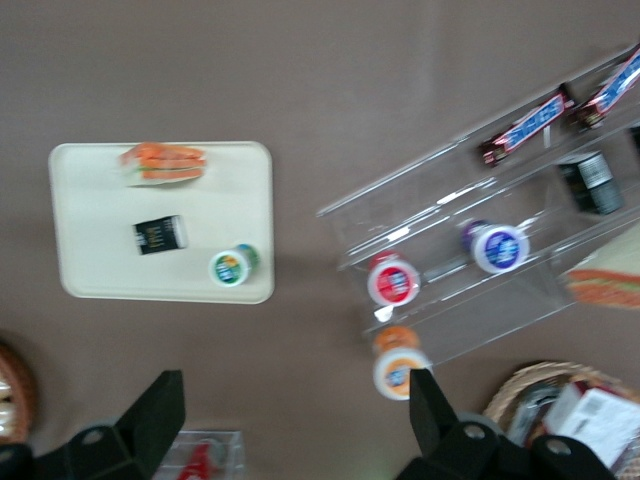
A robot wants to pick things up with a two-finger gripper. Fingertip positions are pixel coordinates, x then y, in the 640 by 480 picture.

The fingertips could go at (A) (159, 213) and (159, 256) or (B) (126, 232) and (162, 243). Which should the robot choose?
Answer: A

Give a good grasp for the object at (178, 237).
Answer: [[158, 212], [168, 255]]

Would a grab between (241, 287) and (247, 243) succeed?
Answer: Yes

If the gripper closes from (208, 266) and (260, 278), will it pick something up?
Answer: Yes

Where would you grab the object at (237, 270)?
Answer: [[221, 244], [248, 285]]

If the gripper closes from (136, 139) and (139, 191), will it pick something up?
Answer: Yes

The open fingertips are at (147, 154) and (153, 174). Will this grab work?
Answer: No

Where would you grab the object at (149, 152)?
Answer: [[147, 137], [152, 190]]

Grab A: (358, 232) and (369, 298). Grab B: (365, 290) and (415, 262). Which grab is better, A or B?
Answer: B

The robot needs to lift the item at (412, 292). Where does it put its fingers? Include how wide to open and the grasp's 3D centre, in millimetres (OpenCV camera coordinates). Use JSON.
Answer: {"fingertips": [[360, 286], [421, 269]], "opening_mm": 79, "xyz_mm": [84, 47, 487]}

